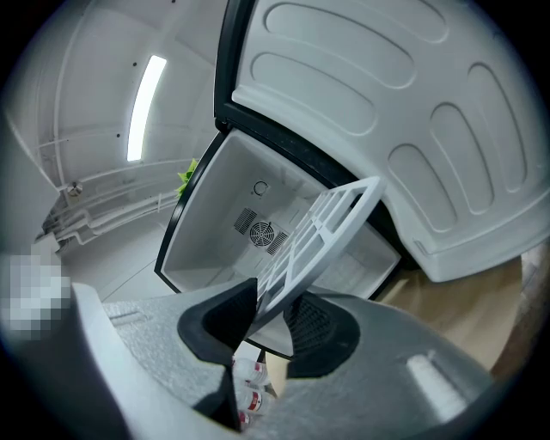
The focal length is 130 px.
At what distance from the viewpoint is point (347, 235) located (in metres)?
0.069

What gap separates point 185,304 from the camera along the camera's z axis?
54 millimetres

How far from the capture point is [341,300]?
65mm

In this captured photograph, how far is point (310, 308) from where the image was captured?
0.224ft

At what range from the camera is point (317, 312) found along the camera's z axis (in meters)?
0.062

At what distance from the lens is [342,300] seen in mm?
65

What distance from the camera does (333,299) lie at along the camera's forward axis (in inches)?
2.67

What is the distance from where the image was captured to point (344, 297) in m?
0.068

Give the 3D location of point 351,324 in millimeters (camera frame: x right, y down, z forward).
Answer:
(34, 48, 44)

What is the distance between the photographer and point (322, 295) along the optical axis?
0.076 metres
